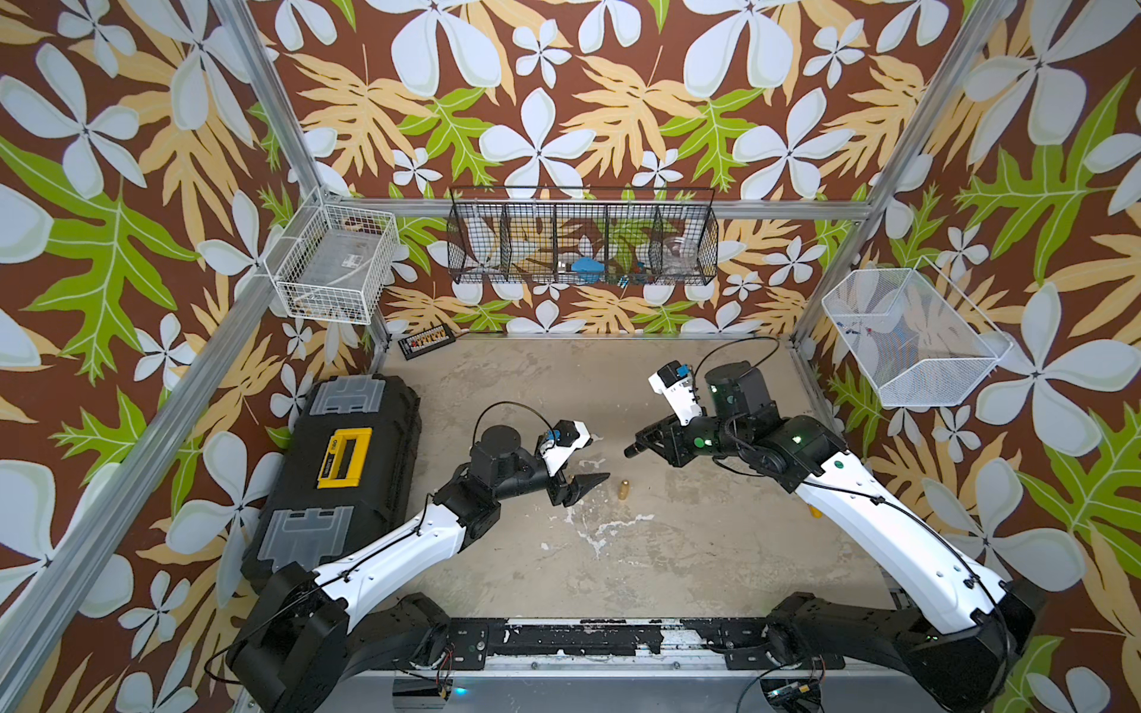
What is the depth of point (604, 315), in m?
1.218
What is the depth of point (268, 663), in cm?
42.0
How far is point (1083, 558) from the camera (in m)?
0.557
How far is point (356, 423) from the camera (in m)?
0.839
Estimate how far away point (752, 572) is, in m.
0.839
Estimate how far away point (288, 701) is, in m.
0.397
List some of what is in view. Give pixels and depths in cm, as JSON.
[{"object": "white wire basket", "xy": [334, 267], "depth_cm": 86.9}, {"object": "white mesh basket", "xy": [922, 343], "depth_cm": 82.5}, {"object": "black base rail", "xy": [744, 643], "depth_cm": 75.8}, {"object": "blue item in basket", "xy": [589, 270], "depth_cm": 95.6}, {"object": "black wire basket", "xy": [530, 236], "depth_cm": 99.5}, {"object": "small black tray", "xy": [422, 341], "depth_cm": 119.2}]
